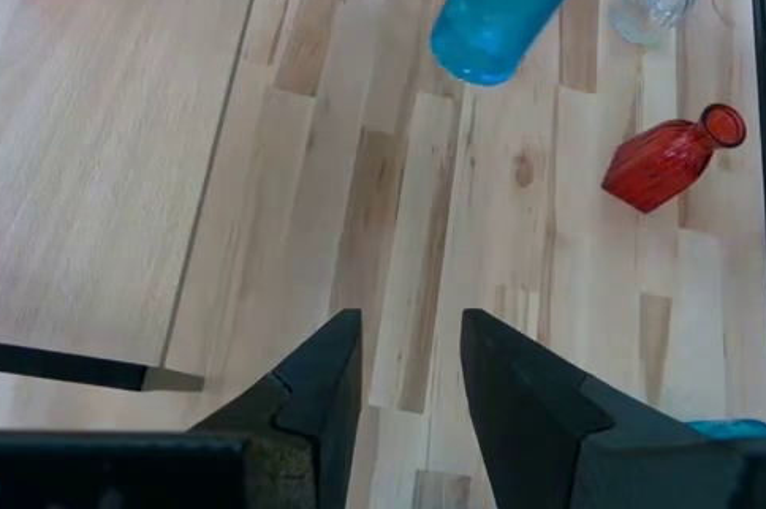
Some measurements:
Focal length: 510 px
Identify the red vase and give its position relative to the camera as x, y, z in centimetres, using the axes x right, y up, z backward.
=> (24.1, 7.0, -42.4)
